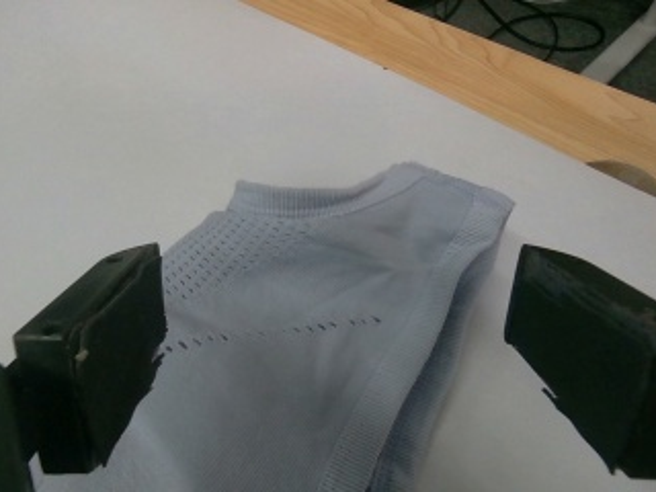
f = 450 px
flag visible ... No.
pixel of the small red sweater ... No small red sweater in view.
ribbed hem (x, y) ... (390,408)
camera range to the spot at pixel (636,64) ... 51.4 in.
